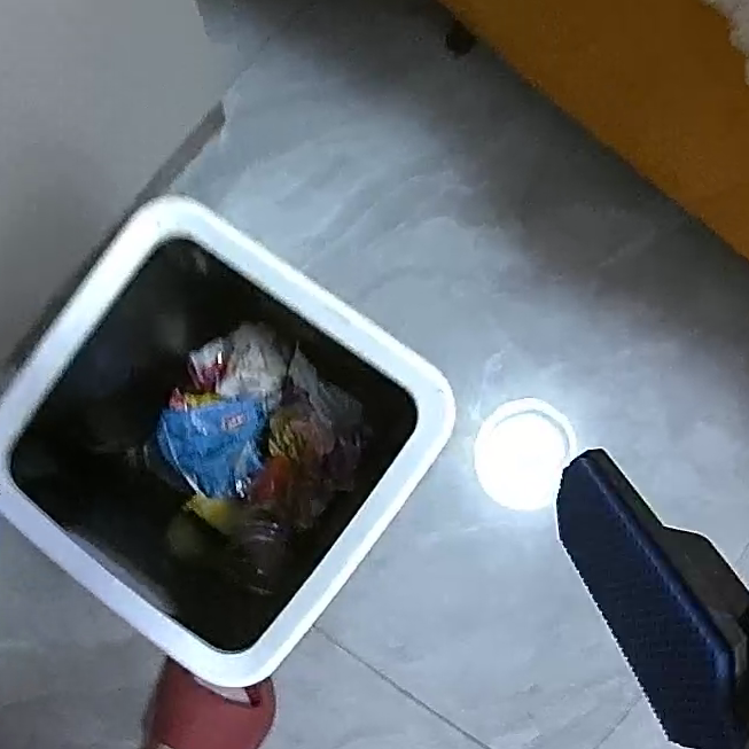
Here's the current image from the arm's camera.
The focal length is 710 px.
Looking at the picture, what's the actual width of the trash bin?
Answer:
20.7 cm
